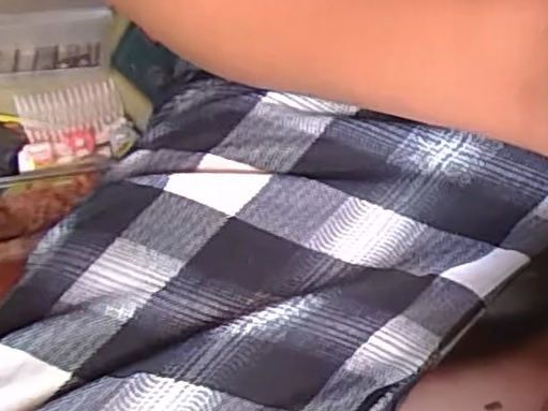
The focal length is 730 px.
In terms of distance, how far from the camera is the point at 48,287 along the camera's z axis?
307mm

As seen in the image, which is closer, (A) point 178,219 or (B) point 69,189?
(A) point 178,219

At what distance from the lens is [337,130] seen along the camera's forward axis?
316 mm

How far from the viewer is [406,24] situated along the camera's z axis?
0.233m

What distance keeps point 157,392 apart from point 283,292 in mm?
60

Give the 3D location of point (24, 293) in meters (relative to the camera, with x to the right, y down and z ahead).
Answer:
(-0.102, 0.036, 0.318)

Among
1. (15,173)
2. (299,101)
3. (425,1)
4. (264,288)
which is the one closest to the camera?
(425,1)

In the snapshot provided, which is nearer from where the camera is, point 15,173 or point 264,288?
point 264,288

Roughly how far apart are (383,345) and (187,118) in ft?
0.444

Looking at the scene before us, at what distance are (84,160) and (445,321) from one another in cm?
33.3

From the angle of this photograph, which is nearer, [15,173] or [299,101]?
[299,101]

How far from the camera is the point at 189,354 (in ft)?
0.910

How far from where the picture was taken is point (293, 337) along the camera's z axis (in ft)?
0.949

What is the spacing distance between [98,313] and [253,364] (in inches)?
2.41

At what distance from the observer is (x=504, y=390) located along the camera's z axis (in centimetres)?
35.8

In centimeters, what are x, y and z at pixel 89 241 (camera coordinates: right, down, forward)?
(-7.5, 1.5, 31.5)

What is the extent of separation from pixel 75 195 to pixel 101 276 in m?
0.277

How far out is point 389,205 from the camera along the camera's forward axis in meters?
0.305

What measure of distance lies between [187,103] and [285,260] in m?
0.100

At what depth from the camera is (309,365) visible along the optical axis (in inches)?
11.46

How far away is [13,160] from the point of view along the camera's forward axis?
1.799 ft

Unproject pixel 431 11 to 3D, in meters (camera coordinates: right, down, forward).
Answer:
(0.050, -0.062, 0.229)

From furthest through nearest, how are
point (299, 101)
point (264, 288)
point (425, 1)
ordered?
point (299, 101) → point (264, 288) → point (425, 1)
